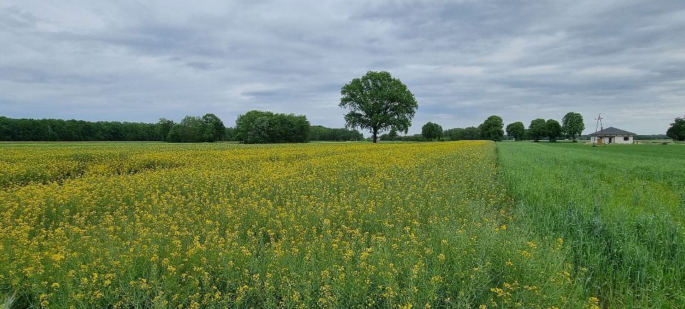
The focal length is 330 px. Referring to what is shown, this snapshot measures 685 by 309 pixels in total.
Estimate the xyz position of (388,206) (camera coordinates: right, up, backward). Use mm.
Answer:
(917, -1037, -6415)

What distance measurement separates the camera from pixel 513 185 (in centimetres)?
966

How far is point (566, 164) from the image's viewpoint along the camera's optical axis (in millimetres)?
19590

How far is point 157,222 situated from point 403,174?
7.15 meters

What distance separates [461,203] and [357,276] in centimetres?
414

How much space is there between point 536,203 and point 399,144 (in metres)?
41.7

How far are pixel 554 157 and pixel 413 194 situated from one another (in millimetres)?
24056

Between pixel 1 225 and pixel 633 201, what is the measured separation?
13.1 meters

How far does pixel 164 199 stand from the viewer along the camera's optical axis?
7780mm

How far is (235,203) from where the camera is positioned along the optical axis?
7.01 meters

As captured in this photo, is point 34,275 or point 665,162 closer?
point 34,275

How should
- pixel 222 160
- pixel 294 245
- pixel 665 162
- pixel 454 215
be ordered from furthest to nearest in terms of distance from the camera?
1. pixel 665 162
2. pixel 222 160
3. pixel 454 215
4. pixel 294 245

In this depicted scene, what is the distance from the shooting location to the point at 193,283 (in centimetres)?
316

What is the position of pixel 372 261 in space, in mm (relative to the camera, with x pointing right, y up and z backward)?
(324, -1145, -3480)

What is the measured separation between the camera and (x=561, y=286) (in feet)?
10.3

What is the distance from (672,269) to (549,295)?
8.70ft

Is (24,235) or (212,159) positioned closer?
(24,235)

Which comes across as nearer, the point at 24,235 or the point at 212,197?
the point at 24,235

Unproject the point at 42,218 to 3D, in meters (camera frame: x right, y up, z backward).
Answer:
(-5.89, -1.27, -6.38)

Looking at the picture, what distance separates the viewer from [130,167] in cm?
1569

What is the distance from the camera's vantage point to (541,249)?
3988mm

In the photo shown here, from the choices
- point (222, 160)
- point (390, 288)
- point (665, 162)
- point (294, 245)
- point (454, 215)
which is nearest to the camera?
point (390, 288)

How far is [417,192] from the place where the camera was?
770cm
